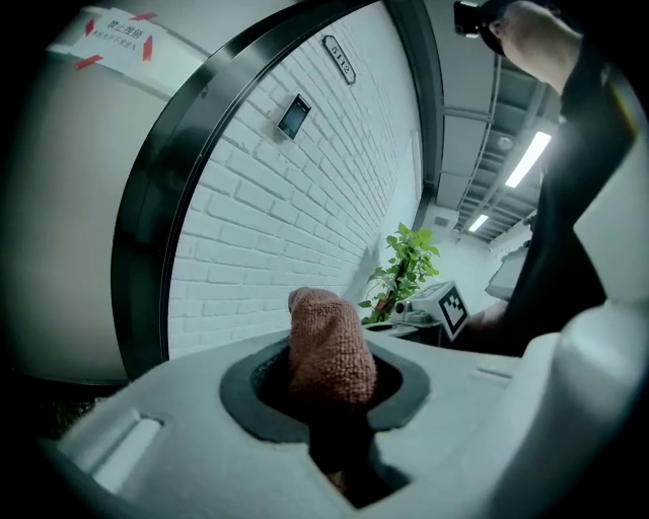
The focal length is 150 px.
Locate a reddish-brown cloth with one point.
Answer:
[332, 349]

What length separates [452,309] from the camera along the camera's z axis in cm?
17.1

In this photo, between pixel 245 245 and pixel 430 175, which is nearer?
pixel 245 245

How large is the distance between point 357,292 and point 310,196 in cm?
115.7

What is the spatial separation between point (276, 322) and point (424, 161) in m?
3.349

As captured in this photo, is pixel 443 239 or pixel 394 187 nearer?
pixel 394 187

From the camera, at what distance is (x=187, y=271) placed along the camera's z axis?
1.064ft

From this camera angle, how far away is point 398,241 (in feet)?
4.616

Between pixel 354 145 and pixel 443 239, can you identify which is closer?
pixel 354 145

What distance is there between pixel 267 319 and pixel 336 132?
888 millimetres

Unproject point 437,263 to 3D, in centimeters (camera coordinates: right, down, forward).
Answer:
(323.5, 18.8, 380.3)

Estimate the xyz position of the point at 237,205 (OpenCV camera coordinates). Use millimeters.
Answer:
(-244, -144, 384)

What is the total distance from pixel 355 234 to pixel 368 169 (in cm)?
43.3

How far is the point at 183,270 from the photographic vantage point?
315mm

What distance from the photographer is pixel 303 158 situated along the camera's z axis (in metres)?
0.497

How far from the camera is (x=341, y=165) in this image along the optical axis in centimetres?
66.4

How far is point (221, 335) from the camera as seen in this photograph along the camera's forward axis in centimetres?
46.5

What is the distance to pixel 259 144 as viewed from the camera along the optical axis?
0.358 m
